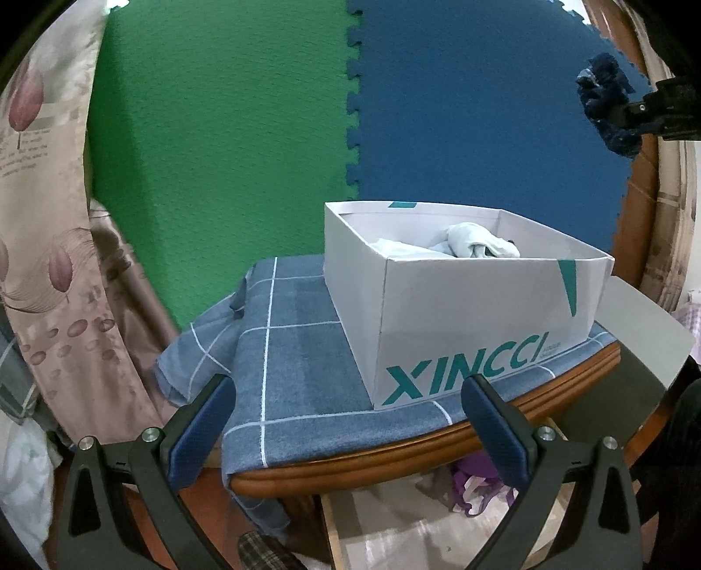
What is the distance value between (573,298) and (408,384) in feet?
0.579

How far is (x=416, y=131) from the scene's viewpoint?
45.4 cm

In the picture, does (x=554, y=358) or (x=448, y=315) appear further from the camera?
(x=554, y=358)

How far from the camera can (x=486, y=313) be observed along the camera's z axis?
16.2cm

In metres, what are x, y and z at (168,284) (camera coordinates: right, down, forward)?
(-0.423, -0.033, 0.529)

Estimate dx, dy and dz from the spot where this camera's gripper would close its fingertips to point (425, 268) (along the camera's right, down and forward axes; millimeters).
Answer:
(40, -50, 7)

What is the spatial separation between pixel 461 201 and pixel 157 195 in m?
0.673

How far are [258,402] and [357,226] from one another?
0.247 m

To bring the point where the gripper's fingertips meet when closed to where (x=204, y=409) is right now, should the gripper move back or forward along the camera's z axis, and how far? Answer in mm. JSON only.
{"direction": "back", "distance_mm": 50}

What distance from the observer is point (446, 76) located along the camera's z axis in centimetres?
38.6

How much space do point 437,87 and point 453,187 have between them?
0.748 ft

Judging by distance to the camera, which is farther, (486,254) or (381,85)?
(381,85)

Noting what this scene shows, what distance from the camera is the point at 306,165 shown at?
1.563 ft

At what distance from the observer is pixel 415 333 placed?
0.515 feet

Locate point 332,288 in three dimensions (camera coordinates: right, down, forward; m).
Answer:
(-0.020, -0.011, 0.321)

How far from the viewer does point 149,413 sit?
394 millimetres

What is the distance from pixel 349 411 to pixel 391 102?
0.526m

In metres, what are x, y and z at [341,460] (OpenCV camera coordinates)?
(-0.005, 0.104, 0.151)

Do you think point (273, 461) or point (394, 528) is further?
point (394, 528)

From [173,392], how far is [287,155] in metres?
0.510

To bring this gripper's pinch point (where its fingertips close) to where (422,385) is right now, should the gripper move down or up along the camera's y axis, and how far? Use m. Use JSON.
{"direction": "down", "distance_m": 0.028}

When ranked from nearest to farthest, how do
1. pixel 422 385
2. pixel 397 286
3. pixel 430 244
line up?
pixel 397 286 < pixel 422 385 < pixel 430 244

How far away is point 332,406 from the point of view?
18.6 centimetres

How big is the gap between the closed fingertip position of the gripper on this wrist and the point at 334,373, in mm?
93

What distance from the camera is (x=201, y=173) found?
0.449m

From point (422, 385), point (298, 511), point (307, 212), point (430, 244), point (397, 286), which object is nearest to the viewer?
point (397, 286)

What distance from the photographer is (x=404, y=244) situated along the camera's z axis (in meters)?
0.298
